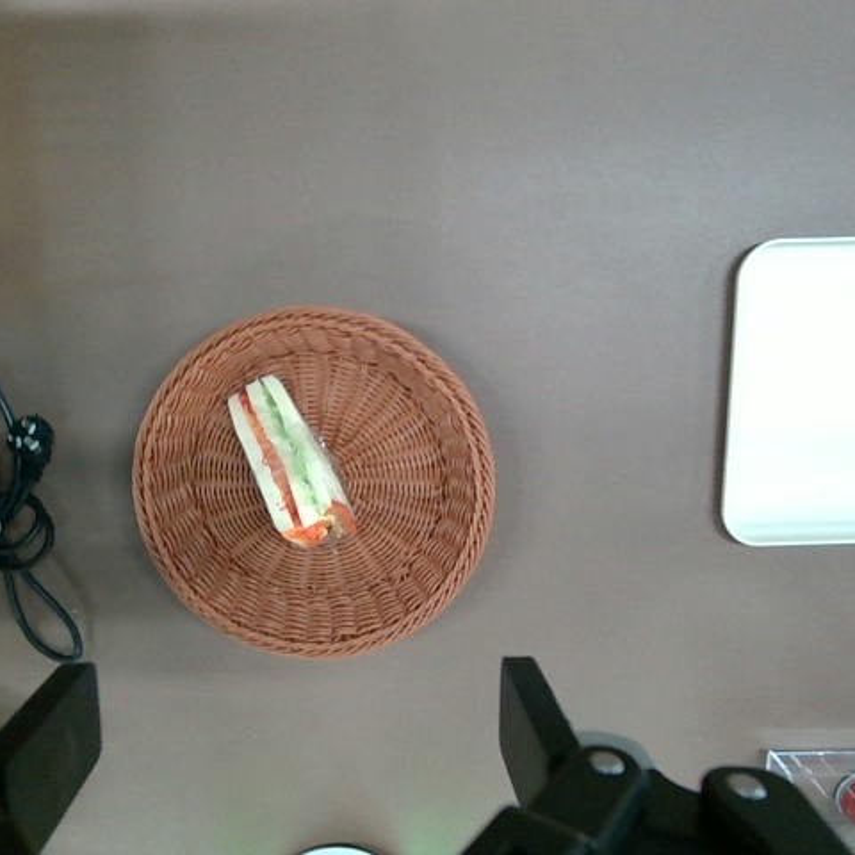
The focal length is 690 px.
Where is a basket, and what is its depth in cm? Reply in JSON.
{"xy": [398, 419], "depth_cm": 58.9}
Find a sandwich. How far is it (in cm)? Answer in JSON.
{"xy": [303, 494], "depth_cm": 49.4}
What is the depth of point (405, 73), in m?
0.551
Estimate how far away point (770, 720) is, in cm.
65.7
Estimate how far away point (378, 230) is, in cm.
57.3
